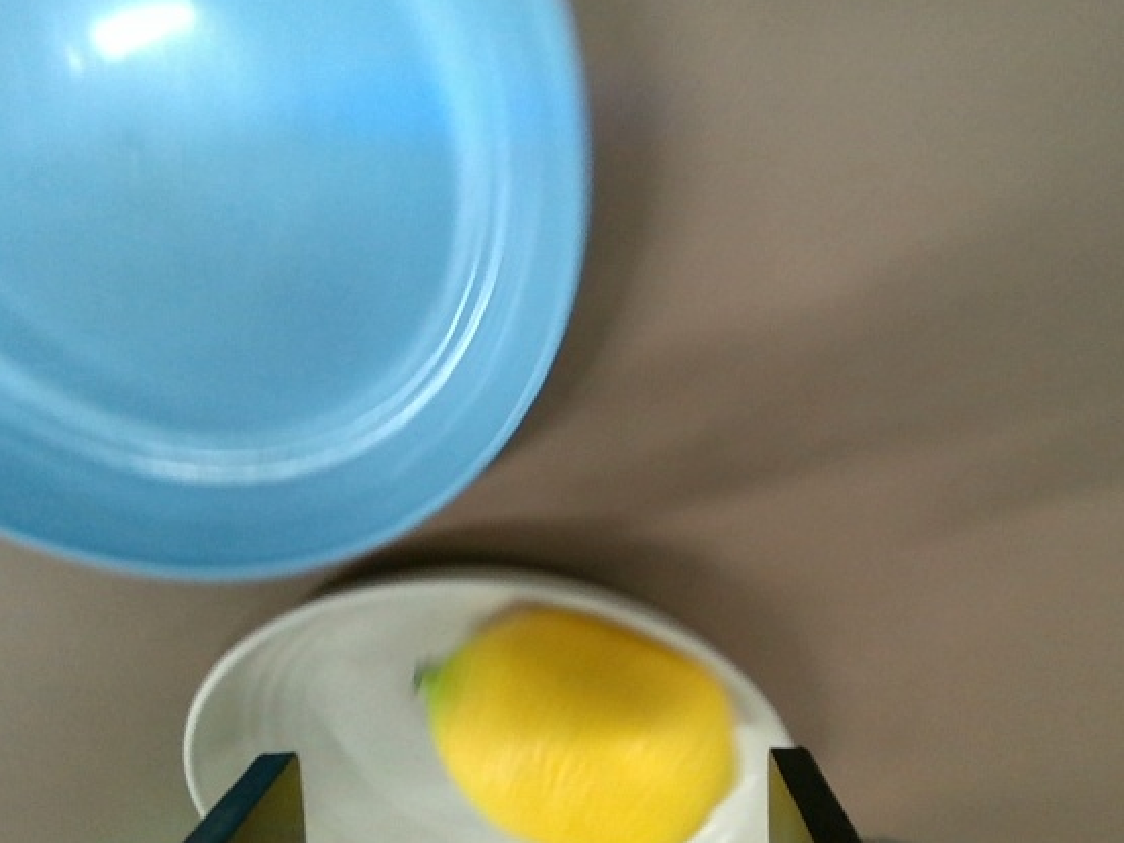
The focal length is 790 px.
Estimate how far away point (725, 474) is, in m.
0.21
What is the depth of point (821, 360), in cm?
19.3
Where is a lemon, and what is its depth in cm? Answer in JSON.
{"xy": [580, 729], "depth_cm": 21.1}
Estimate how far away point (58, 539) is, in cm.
19.3
